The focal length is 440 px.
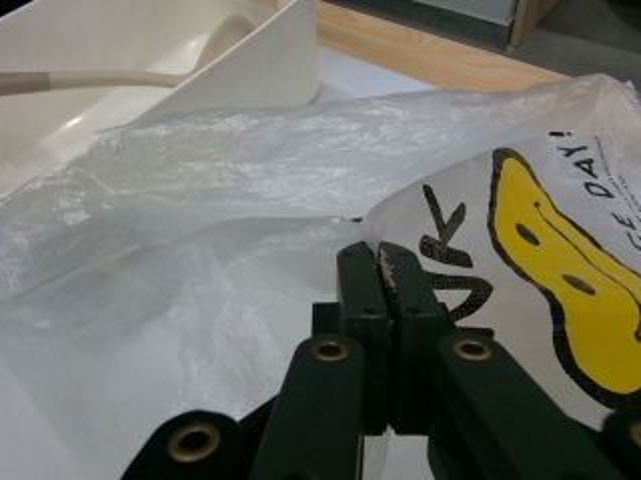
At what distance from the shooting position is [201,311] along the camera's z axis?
0.826 feet

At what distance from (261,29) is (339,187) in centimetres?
13.7

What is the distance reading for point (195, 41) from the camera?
449 millimetres

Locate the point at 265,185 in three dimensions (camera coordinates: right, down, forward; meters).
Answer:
(-0.027, -0.027, 0.212)

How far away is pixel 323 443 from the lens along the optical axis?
0.05 metres

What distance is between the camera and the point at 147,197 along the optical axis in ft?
0.72

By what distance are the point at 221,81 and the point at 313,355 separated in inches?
9.66

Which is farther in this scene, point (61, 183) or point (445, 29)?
point (445, 29)

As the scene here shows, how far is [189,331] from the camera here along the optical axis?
258 millimetres

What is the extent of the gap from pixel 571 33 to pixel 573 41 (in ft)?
0.14

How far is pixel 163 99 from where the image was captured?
0.817ft

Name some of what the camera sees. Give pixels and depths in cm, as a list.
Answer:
- bin (293,61): 32.3 cm
- bag (237,151): 21.7 cm

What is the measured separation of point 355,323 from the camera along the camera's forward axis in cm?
7.7

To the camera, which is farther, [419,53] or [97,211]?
[419,53]

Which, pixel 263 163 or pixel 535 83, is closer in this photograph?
pixel 263 163

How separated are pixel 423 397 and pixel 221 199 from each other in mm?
160

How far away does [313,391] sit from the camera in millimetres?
61

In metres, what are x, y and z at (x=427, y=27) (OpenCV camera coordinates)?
(0.362, -0.721, 1.457)
